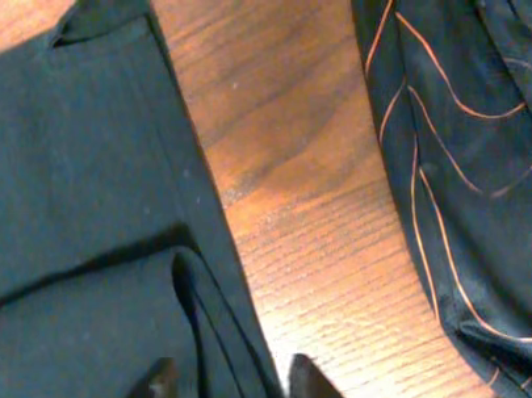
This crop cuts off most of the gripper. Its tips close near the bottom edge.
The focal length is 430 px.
Q: Whether the wavy-lined garment at (510, 80) is to the gripper's right.
A: yes
Q: If we only count the gripper's forward direction, how far is the wavy-lined garment at (510, 80) from the fingertips? A rough figure will do. Reply in plain English.
A: It's 10 cm.
Q: For the hand to aim right at the wavy-lined garment at (510, 80), up or down according to its camera? Reply in plain English.
A: Shift up, then it points at the wavy-lined garment at (510, 80).
